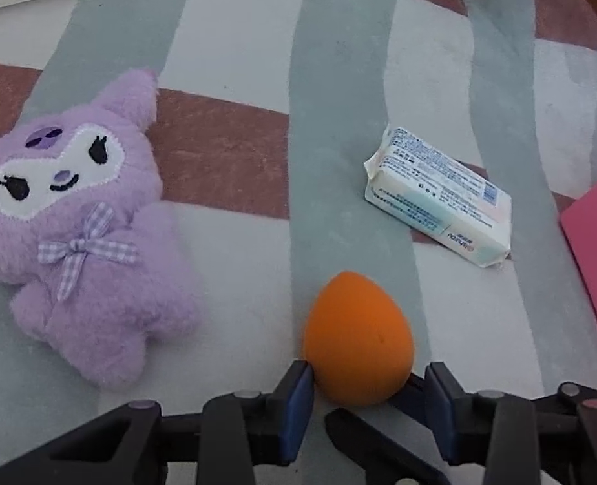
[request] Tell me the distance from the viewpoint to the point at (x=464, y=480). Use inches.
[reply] 6.9
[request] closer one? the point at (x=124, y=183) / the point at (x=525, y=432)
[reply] point at (x=525, y=432)
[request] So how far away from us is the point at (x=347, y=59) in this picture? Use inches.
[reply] 11.3
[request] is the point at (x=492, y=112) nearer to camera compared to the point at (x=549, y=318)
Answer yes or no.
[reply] No.
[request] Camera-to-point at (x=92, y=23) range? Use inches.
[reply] 9.1
